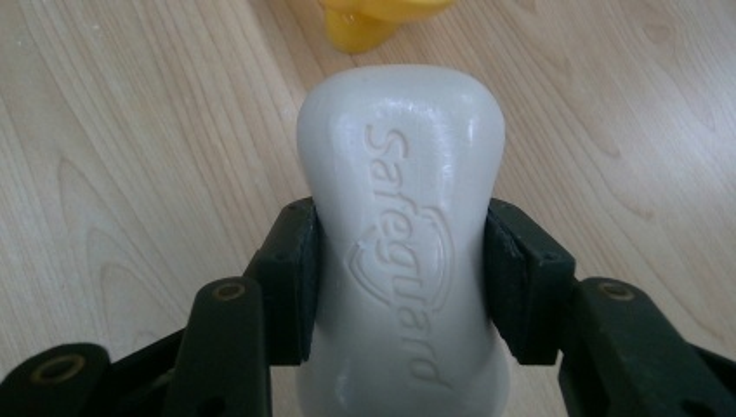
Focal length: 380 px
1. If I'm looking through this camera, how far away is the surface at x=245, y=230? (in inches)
approx. 6.1 inches
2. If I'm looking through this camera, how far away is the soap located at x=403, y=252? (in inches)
approx. 3.2 inches
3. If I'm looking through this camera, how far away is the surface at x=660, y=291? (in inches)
approx. 6.9 inches
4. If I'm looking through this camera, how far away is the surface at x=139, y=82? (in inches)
approx. 6.3 inches
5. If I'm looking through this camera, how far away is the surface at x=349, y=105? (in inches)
approx. 3.2 inches
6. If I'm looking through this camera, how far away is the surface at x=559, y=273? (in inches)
approx. 2.8 inches
